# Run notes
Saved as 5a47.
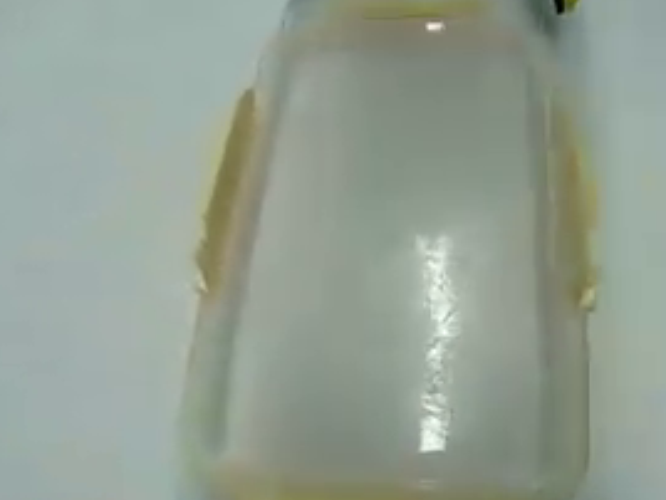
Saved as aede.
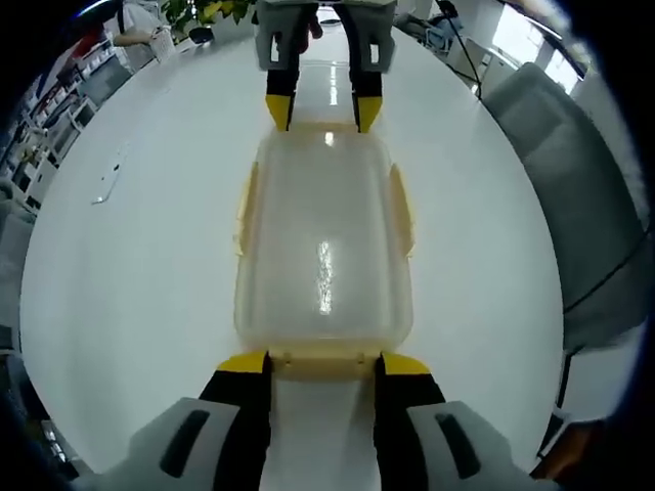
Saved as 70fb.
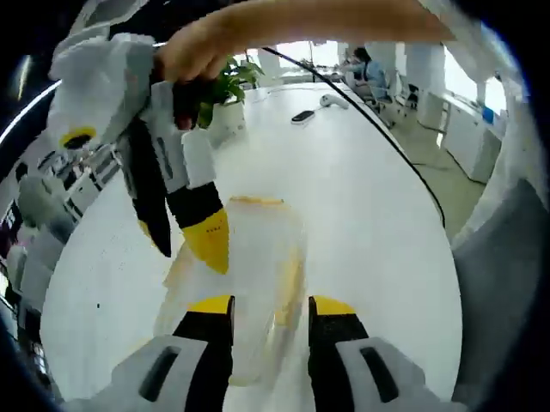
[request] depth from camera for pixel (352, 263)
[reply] about 20.2 cm
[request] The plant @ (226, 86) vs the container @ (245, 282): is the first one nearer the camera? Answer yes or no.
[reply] no
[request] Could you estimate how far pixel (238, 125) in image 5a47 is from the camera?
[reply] about 19.2 cm
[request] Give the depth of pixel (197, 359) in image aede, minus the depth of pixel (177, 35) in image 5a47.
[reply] -10.9 cm
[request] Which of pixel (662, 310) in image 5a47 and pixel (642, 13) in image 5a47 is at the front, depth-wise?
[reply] pixel (662, 310) in image 5a47
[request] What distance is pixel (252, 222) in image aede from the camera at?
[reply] about 13.5 cm
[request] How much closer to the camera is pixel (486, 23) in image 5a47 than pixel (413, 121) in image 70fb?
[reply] 197.7 cm
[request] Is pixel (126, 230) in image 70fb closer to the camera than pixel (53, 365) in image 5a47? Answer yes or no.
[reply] no
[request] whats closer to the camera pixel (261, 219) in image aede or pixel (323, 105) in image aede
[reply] pixel (261, 219) in image aede
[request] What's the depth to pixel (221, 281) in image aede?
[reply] about 13.6 cm
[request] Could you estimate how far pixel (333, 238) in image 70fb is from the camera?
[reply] about 23.2 cm
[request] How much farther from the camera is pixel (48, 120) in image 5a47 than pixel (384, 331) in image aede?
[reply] 10.1 cm
